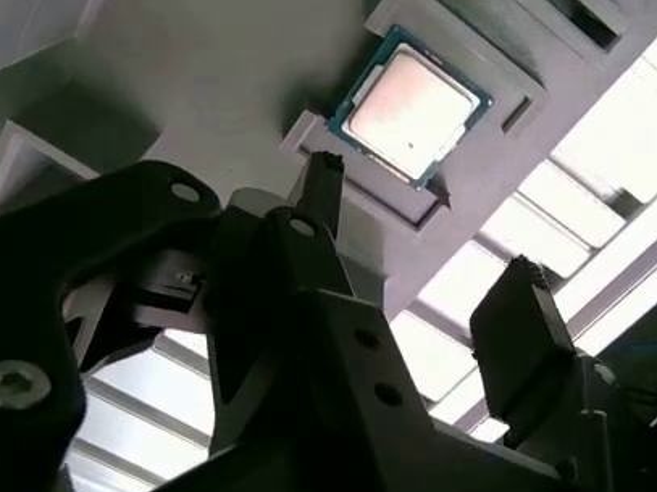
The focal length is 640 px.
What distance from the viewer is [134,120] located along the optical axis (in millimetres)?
217

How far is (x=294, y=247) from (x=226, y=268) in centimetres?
1.3

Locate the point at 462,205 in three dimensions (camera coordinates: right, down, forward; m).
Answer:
(0.047, -0.014, 0.222)

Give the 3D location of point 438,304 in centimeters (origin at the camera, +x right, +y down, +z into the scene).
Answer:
(4.4, 2.3, 25.2)

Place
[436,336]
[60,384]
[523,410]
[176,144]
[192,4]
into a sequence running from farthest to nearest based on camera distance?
[436,336] > [176,144] > [192,4] > [523,410] > [60,384]

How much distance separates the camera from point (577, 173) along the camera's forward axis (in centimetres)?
22.1

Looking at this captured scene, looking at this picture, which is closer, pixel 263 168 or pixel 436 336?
pixel 263 168

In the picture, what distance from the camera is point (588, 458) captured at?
0.289 feet

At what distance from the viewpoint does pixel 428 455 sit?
7.2cm

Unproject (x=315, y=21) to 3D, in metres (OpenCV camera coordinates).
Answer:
(-0.004, -0.068, 0.197)

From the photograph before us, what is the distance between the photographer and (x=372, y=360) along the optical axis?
8.4cm

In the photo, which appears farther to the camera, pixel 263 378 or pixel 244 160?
pixel 244 160

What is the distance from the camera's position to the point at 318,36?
0.652 ft

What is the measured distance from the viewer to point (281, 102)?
21.0cm

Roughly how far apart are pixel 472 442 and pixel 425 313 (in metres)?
0.171

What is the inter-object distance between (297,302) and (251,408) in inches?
0.69

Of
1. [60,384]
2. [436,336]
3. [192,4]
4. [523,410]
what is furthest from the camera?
[436,336]

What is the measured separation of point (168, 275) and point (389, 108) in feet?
0.357

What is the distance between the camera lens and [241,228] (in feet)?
0.383

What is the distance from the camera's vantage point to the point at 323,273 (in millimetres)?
103

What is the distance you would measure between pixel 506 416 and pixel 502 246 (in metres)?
0.123

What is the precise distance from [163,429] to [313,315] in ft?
0.765

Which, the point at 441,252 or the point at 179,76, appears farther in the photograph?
the point at 441,252
